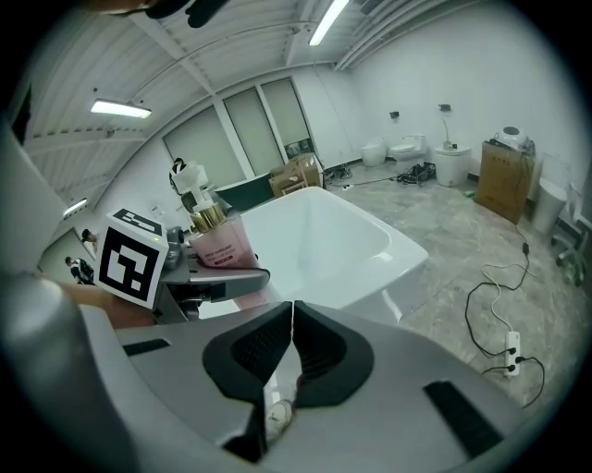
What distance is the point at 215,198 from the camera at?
About 10.1 feet.
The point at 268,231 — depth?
Roughly 2.8 feet.
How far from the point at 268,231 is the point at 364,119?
13.6 feet
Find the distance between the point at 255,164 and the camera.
Its depth is about 10.7 feet.
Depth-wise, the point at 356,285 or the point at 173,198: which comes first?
The point at 356,285 is closer to the camera.
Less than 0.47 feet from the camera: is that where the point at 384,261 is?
no
